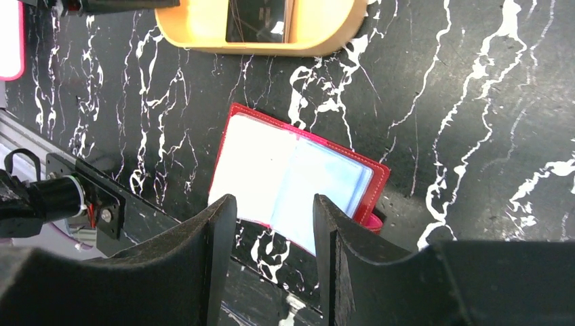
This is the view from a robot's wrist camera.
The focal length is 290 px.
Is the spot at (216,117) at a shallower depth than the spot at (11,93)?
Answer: yes
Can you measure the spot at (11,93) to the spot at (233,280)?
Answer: around 53.8 centimeters
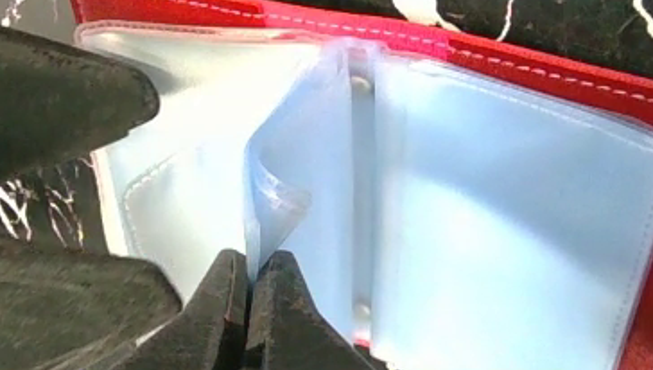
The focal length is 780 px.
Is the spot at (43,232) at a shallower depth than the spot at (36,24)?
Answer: no
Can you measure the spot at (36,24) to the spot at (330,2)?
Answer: around 13.3 centimeters
